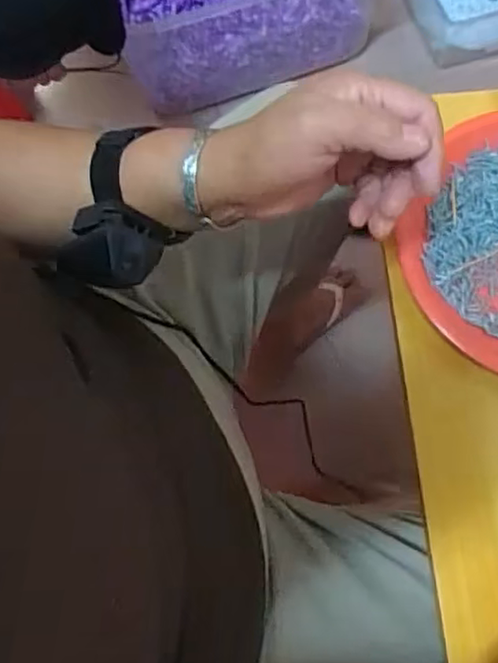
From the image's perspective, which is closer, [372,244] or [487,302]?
[487,302]

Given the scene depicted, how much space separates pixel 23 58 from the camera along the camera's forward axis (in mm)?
657

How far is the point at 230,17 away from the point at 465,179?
67.4 cm

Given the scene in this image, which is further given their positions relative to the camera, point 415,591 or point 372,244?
point 372,244

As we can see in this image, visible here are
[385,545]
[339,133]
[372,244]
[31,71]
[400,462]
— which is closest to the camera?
[339,133]

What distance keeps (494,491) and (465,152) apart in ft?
0.759

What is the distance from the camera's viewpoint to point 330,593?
0.444m

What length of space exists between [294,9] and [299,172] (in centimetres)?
82.1

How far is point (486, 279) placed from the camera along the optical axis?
1.374 ft

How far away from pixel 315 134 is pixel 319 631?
322mm

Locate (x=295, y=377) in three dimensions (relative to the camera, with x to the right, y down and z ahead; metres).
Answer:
(0.069, 0.063, 0.913)

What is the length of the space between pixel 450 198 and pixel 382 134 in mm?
170

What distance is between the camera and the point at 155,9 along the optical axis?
0.985 meters

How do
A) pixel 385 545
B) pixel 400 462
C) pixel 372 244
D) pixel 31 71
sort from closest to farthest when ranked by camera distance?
pixel 385 545
pixel 31 71
pixel 400 462
pixel 372 244

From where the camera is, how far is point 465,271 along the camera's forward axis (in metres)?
0.417

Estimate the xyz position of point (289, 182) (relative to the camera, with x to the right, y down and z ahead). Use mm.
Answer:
(20, -73, 294)

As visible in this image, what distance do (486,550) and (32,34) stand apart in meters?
0.638

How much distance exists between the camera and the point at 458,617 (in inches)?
15.18

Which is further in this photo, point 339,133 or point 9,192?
point 9,192

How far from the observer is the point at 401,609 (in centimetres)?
42.9

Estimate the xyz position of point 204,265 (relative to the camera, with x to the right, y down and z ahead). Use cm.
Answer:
(-4.1, -6.5, 59.2)

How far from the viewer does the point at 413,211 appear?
0.418 metres

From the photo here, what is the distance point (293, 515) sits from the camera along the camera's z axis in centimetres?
49.1
